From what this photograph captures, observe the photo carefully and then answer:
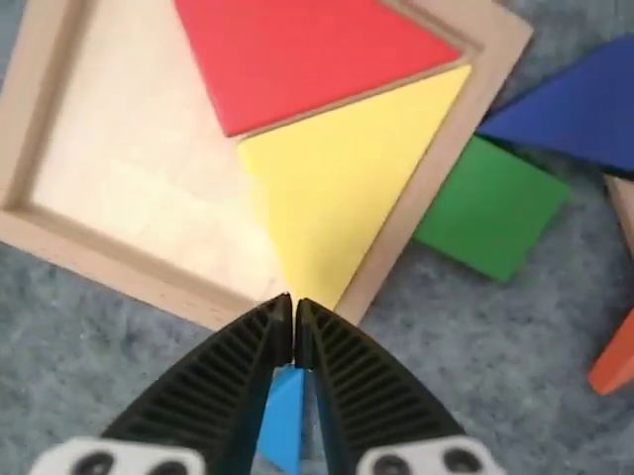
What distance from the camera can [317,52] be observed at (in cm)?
12.2

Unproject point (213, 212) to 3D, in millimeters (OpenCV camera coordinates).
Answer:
(-31, -6, 142)

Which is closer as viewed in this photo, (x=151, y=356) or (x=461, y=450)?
(x=461, y=450)

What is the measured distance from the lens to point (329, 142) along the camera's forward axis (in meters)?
0.131

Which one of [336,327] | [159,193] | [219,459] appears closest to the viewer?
[219,459]

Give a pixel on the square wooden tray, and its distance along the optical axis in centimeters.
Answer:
(501, 46), 12.2 centimeters

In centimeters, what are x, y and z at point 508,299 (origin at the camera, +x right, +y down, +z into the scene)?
(6.7, 2.3, 15.4)

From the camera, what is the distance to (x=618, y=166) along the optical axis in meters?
0.134

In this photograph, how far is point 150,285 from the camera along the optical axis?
14.3cm

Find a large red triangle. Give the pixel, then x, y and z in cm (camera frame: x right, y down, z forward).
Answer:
[297, 49], at (-0.4, -4.9, 12.1)

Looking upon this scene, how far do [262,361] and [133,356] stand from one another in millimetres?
78

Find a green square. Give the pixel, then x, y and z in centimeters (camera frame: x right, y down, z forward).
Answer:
[490, 209], at (5.4, -0.7, 13.7)

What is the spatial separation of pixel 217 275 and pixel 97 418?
7.6 cm

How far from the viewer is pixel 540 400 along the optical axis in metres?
0.166

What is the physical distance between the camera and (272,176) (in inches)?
5.31

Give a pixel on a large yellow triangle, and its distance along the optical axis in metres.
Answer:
(346,187), 0.134 metres

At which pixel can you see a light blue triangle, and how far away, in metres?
(282, 417), 0.160 metres

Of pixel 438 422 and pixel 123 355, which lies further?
pixel 123 355

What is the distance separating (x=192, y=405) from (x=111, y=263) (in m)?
0.070

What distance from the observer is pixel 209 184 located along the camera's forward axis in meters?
0.139

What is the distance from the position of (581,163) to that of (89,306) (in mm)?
167

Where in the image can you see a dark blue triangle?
(583,105)

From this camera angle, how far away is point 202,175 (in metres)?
0.139
